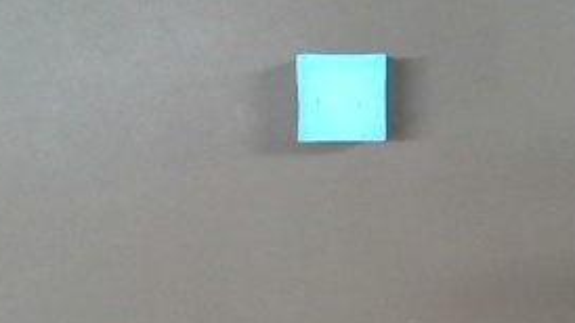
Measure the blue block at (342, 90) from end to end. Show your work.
True size: about 5.9 cm
Endpoints: (342, 55), (342, 141)
Apparent size = 141 - 55 = 86 px
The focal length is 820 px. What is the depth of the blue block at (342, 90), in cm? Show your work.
Distance = focal length * true size / apparent size = 820 * 5.9 / 86 = 56.3 cm
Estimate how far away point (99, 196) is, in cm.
64.5
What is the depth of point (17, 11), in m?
0.619
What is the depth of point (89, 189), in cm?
64.5
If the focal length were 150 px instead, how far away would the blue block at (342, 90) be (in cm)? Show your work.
Distance = focal length * true size / apparent size = 150 * 5.9 / 86 = 10.3 cm
